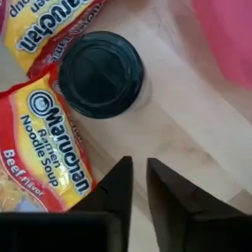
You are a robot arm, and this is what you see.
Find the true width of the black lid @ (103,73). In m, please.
0.042
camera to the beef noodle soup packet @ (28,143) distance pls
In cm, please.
20.3
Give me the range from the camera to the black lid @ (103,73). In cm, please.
11.3
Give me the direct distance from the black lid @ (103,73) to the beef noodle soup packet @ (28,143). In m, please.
0.122
